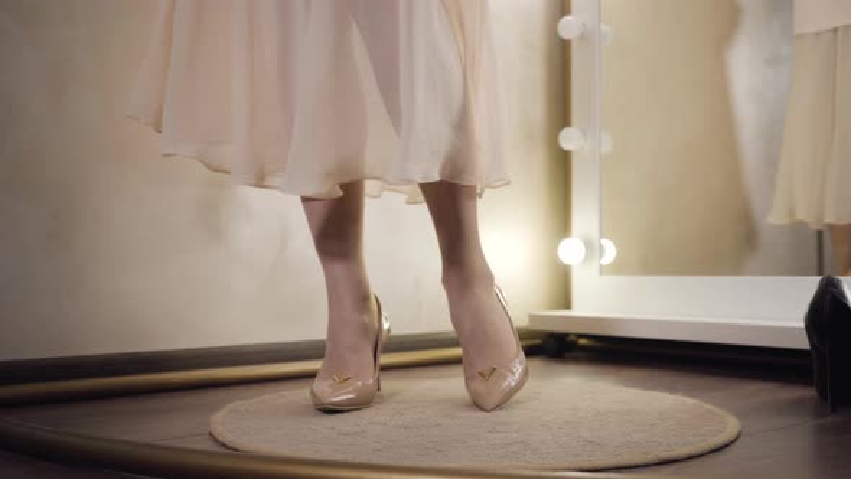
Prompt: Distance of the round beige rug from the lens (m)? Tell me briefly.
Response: 1.6 metres from the camera.

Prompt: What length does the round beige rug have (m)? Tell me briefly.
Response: 0.7 metres end to end.

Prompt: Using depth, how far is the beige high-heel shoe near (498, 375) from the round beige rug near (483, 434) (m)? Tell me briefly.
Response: Estimated: 0.2 metres.

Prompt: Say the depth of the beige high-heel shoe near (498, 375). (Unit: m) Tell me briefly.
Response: About 1.8 metres from the camera.

